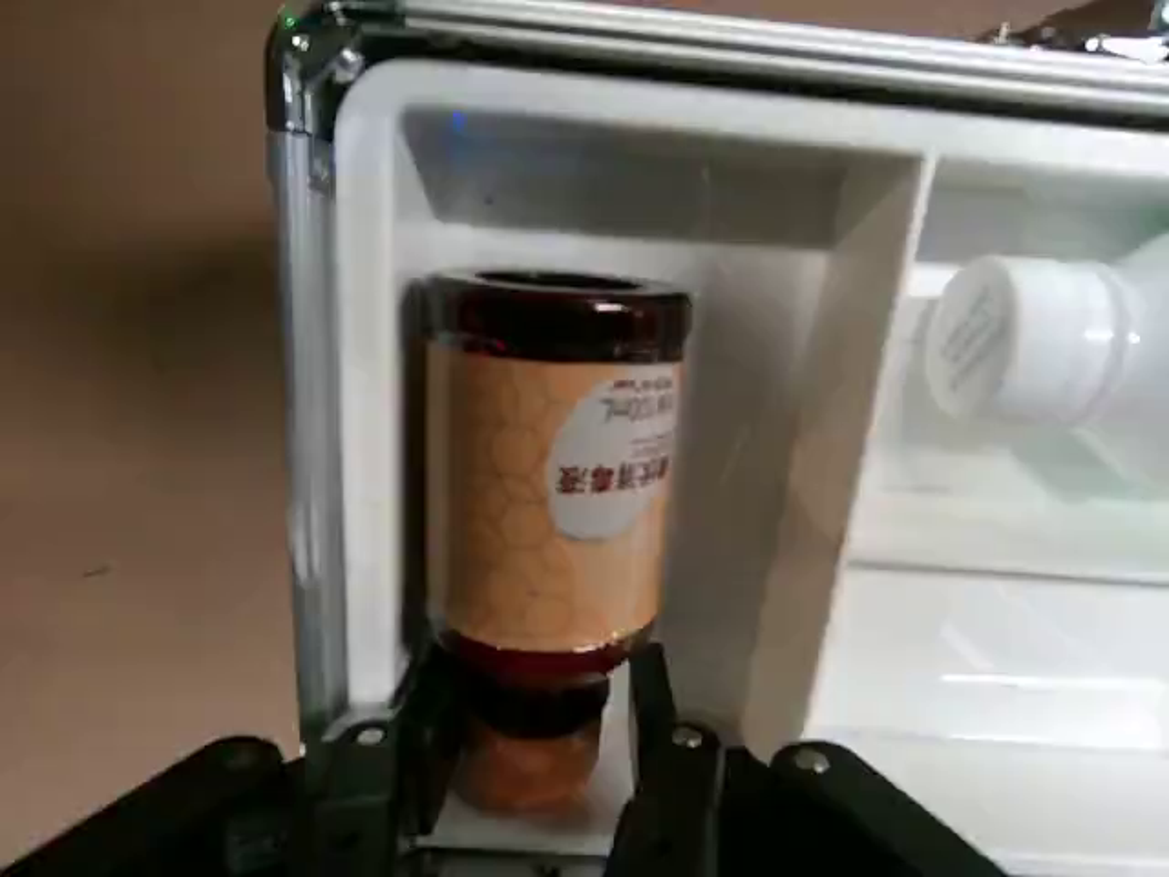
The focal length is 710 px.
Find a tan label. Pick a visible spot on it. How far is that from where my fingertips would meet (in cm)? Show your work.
Where the fingertips would meet: at (550, 678), depth ≈ 15.6 cm
Tan label: at (545, 452), depth ≈ 10.9 cm
Ahead = object depth - fingertip depth = 10.9 - 15.6 = -4.7 cm
Right of the fingertips ≈ 0.2 cm
Down from the fingertips ≈ -5.0 cm
Total distance = sqrt(ahead^2 + right^2 + down^2) = sqrt((-4.7)^2 + 0.2^2 + (-5.0)^2) = 6.9 cm
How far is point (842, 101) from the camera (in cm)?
9.9
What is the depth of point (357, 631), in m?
0.122
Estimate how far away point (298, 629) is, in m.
0.119
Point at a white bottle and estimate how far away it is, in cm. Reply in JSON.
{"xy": [1049, 342], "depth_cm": 11.2}
